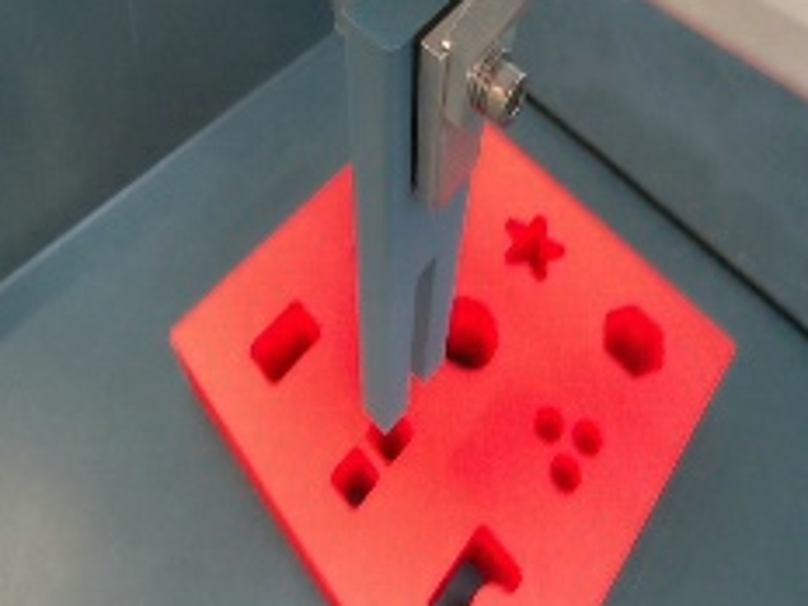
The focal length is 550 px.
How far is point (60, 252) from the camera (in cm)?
38.2
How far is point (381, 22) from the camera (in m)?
0.112
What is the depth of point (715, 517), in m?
0.308
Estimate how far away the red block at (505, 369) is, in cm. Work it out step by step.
Physical size ~ 22.7 cm
Edges: (310, 565), (628, 247)
Size in the image = sqrt((628 - 310)**2 + (565 - 247)**2) = 450 px
Depth = focal length * physical size / size in the image = 550 * 22.7 / 450 = 27.7 cm
